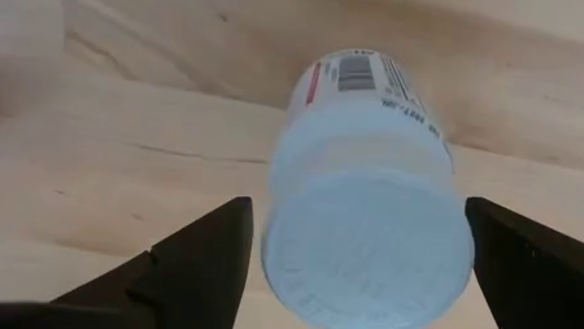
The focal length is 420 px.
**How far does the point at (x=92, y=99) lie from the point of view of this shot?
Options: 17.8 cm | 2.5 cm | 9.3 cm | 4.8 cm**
17.8 cm

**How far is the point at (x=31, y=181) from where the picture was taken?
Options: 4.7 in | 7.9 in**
7.9 in

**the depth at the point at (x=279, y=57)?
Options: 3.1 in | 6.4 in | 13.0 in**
6.4 in

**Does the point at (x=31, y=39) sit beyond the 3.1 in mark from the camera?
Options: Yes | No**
Yes

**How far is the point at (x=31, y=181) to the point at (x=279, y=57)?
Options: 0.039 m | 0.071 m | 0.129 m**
0.129 m

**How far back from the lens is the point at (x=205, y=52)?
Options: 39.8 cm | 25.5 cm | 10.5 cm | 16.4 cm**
16.4 cm

